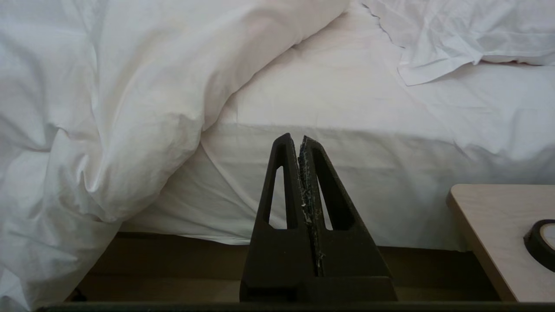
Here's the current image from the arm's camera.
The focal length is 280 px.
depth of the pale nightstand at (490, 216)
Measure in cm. approx. 33 cm
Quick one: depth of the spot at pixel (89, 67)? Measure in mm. approx. 355 mm
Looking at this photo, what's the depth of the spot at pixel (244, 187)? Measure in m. approx. 0.43 m
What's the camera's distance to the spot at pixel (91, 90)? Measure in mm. approx. 336 mm
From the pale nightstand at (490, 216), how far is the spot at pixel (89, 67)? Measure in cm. approx. 52 cm
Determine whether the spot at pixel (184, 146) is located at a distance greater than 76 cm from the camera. no
